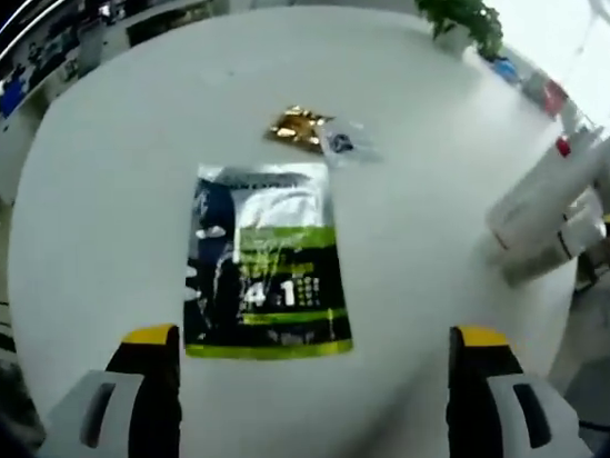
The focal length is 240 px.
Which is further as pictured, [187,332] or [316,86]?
[316,86]

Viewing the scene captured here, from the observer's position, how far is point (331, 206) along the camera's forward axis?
0.649 ft

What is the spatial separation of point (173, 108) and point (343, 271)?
0.30 metres

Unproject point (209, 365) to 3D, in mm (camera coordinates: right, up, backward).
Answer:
(-67, -94, -135)

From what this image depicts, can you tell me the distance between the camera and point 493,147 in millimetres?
276

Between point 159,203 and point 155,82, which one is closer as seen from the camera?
point 159,203

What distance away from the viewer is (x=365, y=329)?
15.4cm

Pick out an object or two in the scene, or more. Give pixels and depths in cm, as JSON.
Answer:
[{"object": "flat sachet", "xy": [263, 260], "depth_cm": 16.9}]

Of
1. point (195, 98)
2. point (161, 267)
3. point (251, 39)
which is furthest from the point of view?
point (251, 39)

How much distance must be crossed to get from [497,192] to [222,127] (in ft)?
1.14

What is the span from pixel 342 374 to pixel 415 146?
0.810 ft

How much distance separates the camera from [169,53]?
1.195ft

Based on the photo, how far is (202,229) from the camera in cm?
17.6

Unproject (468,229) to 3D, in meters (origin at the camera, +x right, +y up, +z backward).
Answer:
(0.165, -0.001, -0.198)

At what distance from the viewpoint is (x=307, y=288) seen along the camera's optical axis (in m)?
0.16

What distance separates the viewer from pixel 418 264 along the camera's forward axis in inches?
7.03

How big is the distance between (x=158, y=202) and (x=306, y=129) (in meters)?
0.17

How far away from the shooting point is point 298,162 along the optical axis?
21.8 cm
